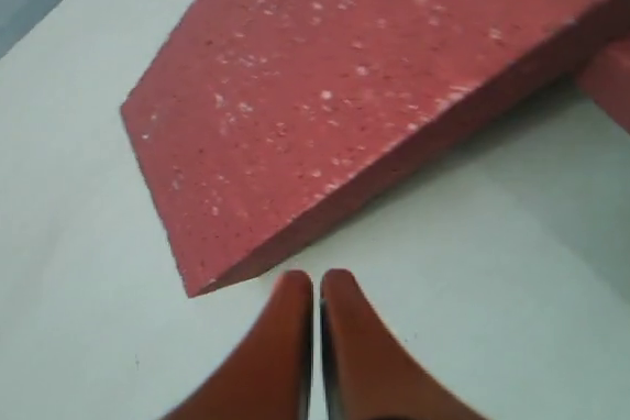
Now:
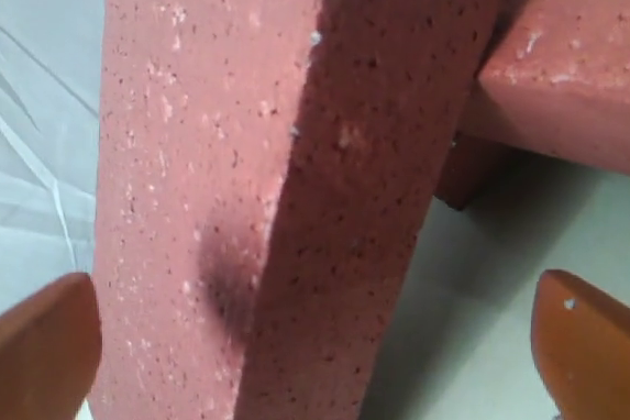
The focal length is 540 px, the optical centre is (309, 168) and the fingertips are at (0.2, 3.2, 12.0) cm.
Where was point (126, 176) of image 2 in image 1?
out of view
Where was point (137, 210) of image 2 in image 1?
[290, 12]
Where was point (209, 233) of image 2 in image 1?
[376, 76]
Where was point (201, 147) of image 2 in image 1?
[403, 16]
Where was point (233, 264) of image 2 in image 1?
[394, 107]
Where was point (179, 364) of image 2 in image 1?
[287, 137]
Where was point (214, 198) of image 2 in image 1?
[399, 58]
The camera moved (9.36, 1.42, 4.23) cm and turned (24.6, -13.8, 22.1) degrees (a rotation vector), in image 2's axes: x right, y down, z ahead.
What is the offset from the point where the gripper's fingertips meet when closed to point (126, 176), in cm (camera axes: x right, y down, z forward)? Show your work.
Match in image 1: out of view, so can't triangulate
Depth by eye ≈ 18.1 cm
Right of the camera = (x - centre x) · depth / focal length = (126 - 309) · 18.1 / 540 = -6.1 cm
Down from the camera = (y - centre y) · depth / focal length = (176 - 168) · 18.1 / 540 = 0.3 cm
Offset = (right, down, depth) - fingertips = (-6.1, 0.3, 18.1) - (0.2, 3.2, 12.0) = (-6.3, -2.9, 6.1) cm
Between the fingers? no
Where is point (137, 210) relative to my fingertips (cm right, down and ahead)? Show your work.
Match in image 1: (290, 12)
Lens distortion: small
Corrected for the turn = (290, 12) rotated by (-24.6, 13.8, -22.1) degrees = (407, 237)
Disparity in x = 407 - 137 = 270 px
Pixels from centre = 407 - 309 = 98 px
Depth = (focal length · move right - pixels from centre · move ahead) / disparity = (540 · 9.36 - 98 · 4.23) / 270 = (5054.4 - 414.54) / 270 = 4639.86 / 270 = 17.2 cm
Right of the camera = (x - centre x) · depth / focal length = (137 - 309) · 17.2 / 540 = -5.5 cm
Down from the camera = (y - centre y) · depth / focal length = (210 - 168) · 17.2 / 540 = 1.3 cm
Offset = (right, down, depth) - fingertips = (-5.5, 1.3, 17.2) - (0.2, 3.2, 12.0) = (-5.7, -1.9, 5.2) cm
Between the fingers? no
